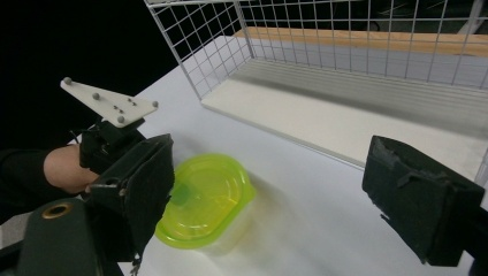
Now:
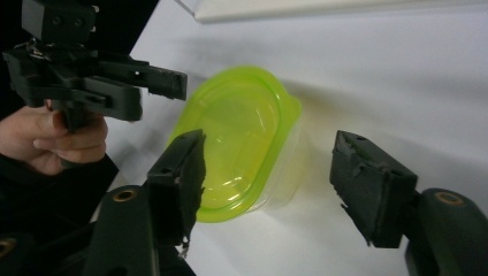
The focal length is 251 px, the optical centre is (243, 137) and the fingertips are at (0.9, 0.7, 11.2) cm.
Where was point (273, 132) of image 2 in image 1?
[235, 202]
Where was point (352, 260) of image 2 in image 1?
out of view
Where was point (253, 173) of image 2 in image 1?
[215, 224]
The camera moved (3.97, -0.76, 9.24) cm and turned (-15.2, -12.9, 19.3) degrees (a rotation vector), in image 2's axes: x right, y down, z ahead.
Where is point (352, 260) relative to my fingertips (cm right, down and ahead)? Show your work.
Match in image 1: out of view, so can't triangulate
Depth ≈ 14.2 cm
Right of the camera = (x - centre x) × depth / focal length = (352 - 243) × 14.2 / 251 = 6.2 cm
Down from the camera = (y - centre y) × depth / focal length = (260 - 137) × 14.2 / 251 = 7.0 cm
From the fingertips = (right, down, depth) - fingertips = (6.2, 7.0, 14.2) - (0.9, 0.7, 11.2) = (5.3, 6.3, 3.0) cm
If I closed now, would that point be between the fingertips? no
